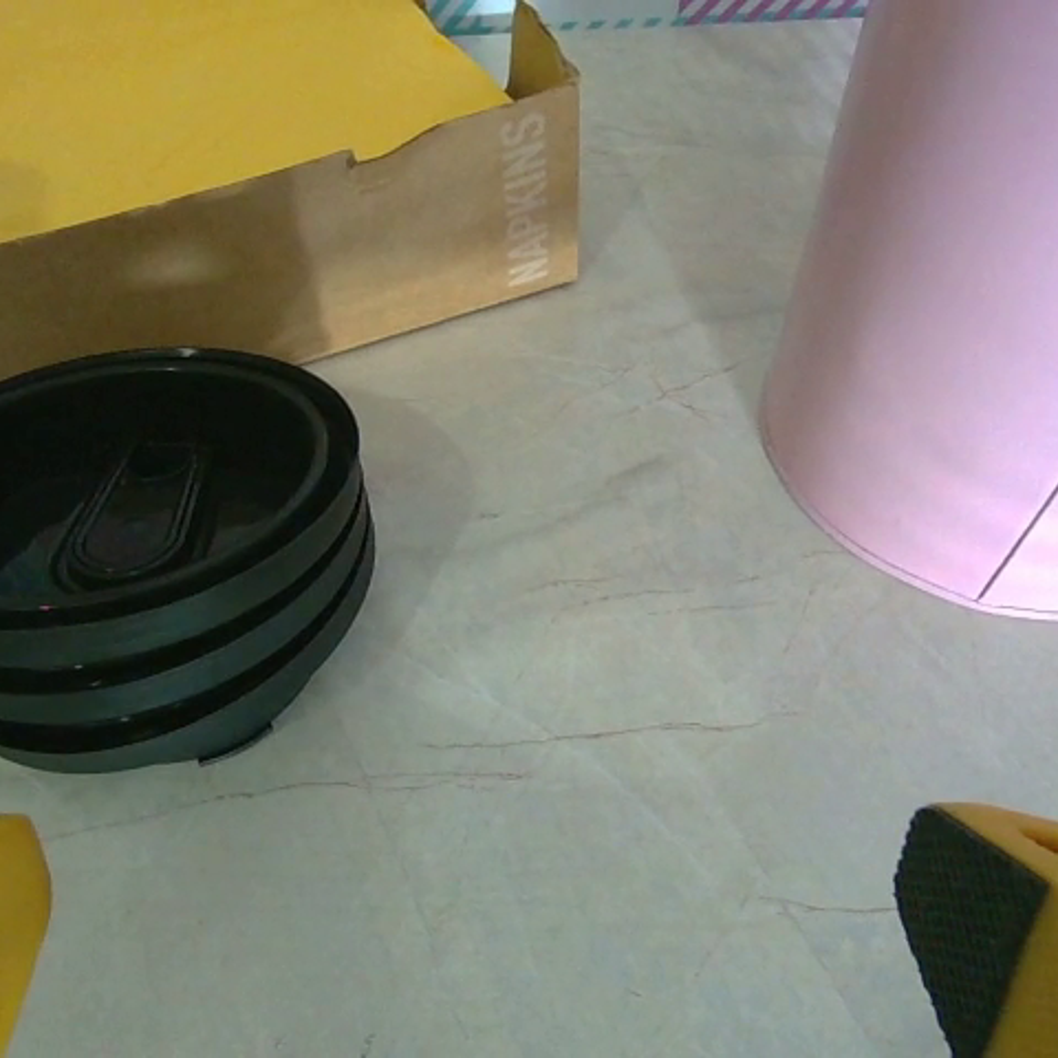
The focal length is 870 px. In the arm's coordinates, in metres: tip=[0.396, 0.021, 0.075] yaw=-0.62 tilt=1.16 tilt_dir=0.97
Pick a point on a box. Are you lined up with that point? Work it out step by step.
Box: at (318, 258)
Spot straight below the gripper: (496, 994)
Offset right in the image ≈ -0.038 m
Offset up in the image ≈ 0.157 m
Image right, in the arm's axes = (cos(yaw), sin(yaw)) = (cos(-0.62), sin(-0.62)) = (0.814, -0.581)
Image up, in the arm's axes = (-sin(yaw), cos(yaw)) = (0.581, 0.814)
Move = offset right × image right + offset up × image up = -0.038 × (0.814, -0.581) + 0.157 × (0.581, 0.814) = (0.060, 0.150) m
New position = tip + move = (0.396, 0.021) + (0.060, 0.150) = (0.456, 0.171) m
Distance to move = √(0.060² + 0.150²) = 0.162 m
Lined up (within 0.02 m)? 0.162 ≥ 0.02, so no
